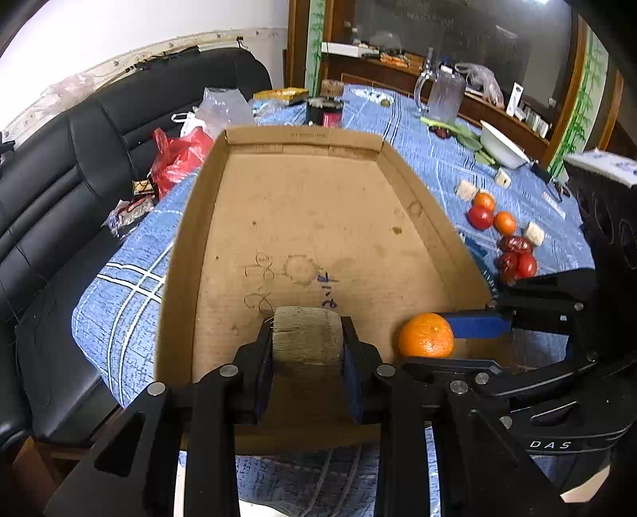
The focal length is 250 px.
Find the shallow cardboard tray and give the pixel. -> x=303, y=223
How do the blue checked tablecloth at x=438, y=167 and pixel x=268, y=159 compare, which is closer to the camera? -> pixel x=268, y=159
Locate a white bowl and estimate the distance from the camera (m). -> x=503, y=149, 0.356m
